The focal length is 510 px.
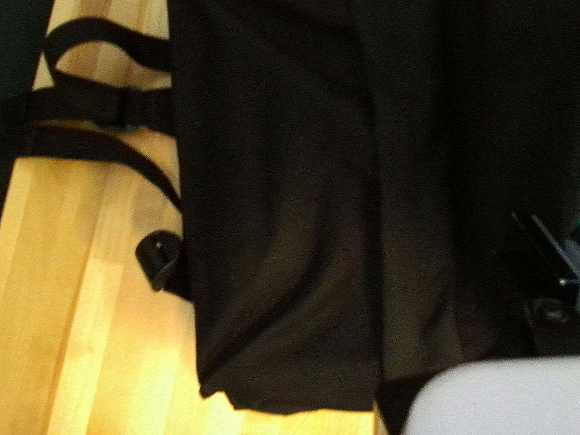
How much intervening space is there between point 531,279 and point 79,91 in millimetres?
351

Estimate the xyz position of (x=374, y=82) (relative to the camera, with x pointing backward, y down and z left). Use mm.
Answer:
(-286, -77, -49)

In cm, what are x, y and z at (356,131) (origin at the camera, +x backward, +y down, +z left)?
(-29.8, -5.1, -4.0)

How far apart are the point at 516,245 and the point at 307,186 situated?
0.578ft

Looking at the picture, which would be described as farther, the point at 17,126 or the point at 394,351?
the point at 17,126

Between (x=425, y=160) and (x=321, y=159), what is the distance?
2.50 inches

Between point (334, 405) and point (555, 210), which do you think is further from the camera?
point (334, 405)

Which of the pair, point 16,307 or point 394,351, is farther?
point 16,307

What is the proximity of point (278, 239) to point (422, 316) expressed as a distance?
3.82 inches

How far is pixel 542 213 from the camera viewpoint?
15.3 cm

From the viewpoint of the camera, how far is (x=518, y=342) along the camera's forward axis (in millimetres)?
108

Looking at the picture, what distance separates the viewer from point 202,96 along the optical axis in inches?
13.26

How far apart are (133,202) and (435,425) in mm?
353

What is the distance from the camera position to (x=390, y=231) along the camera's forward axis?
28.7 centimetres

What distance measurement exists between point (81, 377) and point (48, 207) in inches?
5.08

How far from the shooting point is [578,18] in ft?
0.479

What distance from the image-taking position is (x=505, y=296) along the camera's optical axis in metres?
0.134

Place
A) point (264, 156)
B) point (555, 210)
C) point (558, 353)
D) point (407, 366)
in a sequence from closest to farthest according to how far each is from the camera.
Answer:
1. point (558, 353)
2. point (555, 210)
3. point (407, 366)
4. point (264, 156)

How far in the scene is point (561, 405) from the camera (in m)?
0.070

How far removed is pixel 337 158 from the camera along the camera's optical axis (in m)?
0.304

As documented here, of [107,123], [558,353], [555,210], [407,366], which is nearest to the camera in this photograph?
[558,353]

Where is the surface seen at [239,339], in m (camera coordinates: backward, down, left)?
(-0.320, 0.076, 0.030)

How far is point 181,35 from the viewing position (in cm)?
34.0
